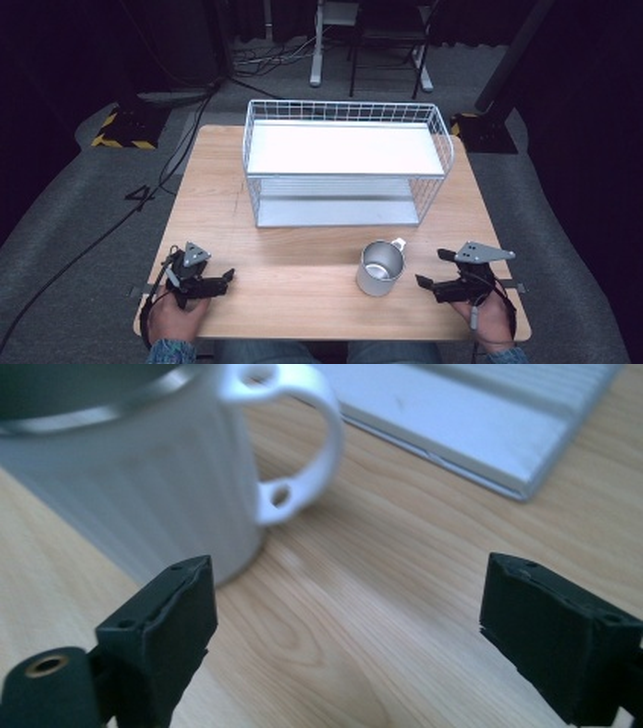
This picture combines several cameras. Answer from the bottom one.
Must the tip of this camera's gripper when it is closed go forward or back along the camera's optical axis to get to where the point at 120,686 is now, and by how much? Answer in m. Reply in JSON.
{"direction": "back", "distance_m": 0.053}

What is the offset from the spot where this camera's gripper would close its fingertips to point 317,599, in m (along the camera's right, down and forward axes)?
(-0.011, 0.022, 0.062)

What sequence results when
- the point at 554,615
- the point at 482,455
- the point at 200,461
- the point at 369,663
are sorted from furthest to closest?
the point at 482,455 > the point at 369,663 > the point at 200,461 > the point at 554,615

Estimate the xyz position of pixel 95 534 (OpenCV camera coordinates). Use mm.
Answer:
(-90, -4, 132)

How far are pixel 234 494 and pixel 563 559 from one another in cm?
17.9

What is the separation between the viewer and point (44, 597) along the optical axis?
18.2 cm

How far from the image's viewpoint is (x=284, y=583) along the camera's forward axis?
181 millimetres

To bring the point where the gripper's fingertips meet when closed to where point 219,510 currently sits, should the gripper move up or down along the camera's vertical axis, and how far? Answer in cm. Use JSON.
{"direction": "up", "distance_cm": 2.2}

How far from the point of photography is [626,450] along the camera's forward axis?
0.23m

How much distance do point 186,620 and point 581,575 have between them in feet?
0.65

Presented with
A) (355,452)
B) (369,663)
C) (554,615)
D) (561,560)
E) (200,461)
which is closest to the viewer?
(554,615)

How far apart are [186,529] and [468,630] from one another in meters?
0.14

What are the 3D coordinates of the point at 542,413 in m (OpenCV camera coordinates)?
(0.153, -0.092, 0.226)

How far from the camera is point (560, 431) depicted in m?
0.22

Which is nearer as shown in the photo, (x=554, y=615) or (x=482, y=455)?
(x=554, y=615)

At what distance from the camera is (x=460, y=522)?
0.20 metres

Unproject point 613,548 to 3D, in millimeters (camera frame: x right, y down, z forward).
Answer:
(164, 1, 183)

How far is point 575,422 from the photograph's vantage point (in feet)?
0.75

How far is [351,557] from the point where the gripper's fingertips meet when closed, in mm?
76

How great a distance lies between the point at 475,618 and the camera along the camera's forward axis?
0.538 feet

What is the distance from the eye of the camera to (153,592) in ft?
0.23

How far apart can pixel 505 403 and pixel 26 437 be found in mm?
268

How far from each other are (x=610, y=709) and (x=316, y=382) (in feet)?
0.44

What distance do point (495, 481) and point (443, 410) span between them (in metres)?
0.07

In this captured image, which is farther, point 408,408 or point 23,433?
point 408,408

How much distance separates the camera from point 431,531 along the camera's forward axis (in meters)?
0.20

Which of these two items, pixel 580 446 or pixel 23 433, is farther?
pixel 580 446
